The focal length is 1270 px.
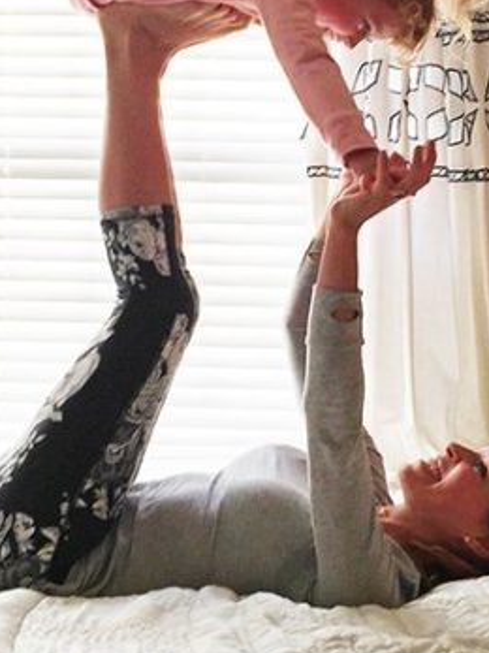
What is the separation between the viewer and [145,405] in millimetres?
1854

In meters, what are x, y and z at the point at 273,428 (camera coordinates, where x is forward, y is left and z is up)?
(2.81, -0.06, -0.22)

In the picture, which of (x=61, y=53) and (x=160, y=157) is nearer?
(x=160, y=157)

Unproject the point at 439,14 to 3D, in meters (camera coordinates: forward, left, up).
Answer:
(2.05, -0.32, 0.51)

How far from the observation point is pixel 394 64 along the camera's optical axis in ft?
8.14

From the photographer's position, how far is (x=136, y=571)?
1.80 m

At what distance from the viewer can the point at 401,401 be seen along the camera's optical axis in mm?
2557

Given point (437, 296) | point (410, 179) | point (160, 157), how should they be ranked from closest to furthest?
point (410, 179) < point (160, 157) < point (437, 296)

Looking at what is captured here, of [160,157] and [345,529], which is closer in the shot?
[345,529]

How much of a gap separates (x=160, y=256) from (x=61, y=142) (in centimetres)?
99

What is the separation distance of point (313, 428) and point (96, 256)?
131 cm

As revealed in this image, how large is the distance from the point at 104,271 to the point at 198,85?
0.46 m

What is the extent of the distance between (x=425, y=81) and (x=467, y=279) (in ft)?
1.31

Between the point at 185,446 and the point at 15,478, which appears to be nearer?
the point at 15,478

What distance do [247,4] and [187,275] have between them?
422 millimetres

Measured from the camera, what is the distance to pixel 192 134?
2776 mm

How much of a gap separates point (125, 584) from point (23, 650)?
1.08 ft

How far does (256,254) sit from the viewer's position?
9.15 ft

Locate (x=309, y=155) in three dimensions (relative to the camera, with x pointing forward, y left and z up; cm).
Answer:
(249, -13, 34)

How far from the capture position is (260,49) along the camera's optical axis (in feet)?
9.09

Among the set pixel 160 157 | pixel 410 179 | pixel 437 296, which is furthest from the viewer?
pixel 437 296

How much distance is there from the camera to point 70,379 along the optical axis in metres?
1.86

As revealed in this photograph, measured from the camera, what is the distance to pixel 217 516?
1.82 metres
